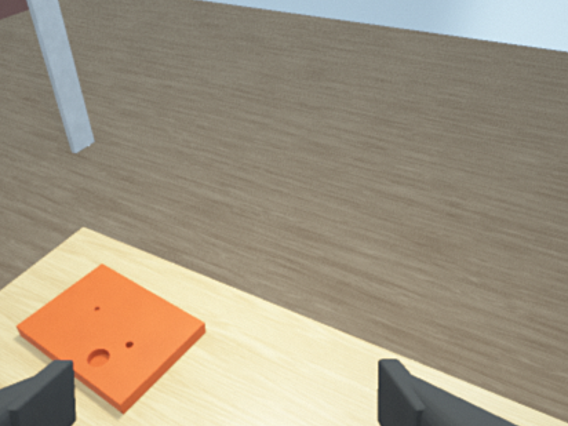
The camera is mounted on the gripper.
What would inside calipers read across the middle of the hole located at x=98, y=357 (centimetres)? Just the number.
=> 2.6
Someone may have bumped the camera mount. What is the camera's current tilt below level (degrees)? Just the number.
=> 37
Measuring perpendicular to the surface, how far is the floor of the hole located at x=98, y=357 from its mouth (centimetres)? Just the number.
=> 1.1
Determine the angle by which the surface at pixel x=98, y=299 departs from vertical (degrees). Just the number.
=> 90
